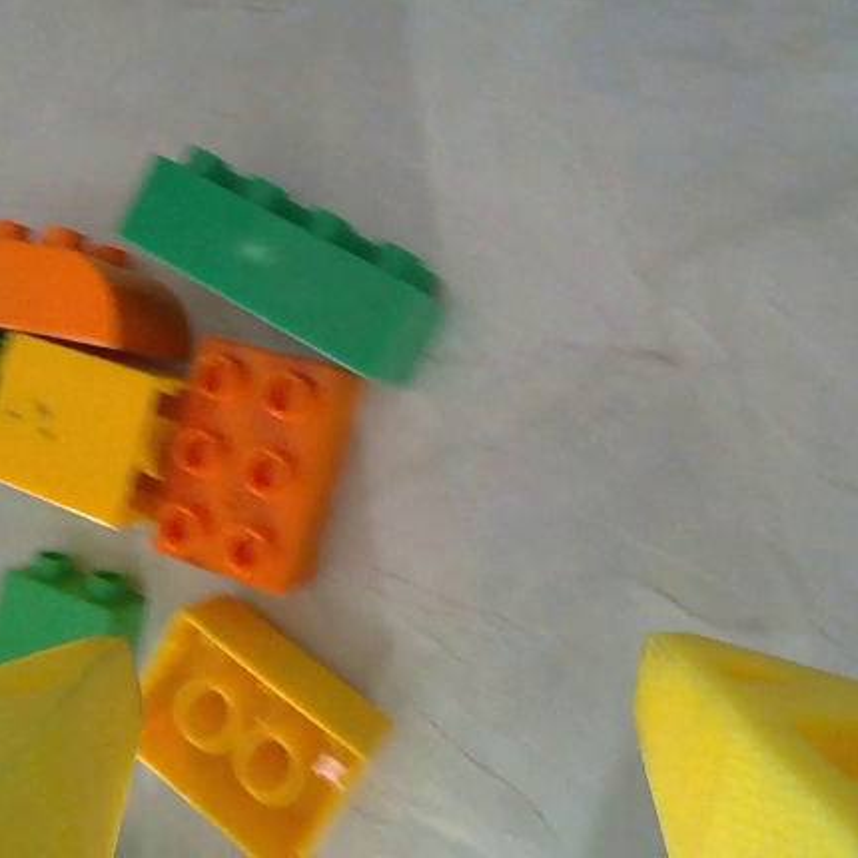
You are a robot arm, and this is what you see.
<question>Would turning the camera right swing it away from or toward the orange brick seen at (258, 447)?</question>
<answer>away from</answer>
<question>If the orange brick seen at (258, 447) were slid sideways to the nearer side edge of the photo, which edge would it reach, left or right?</question>
<answer>left</answer>
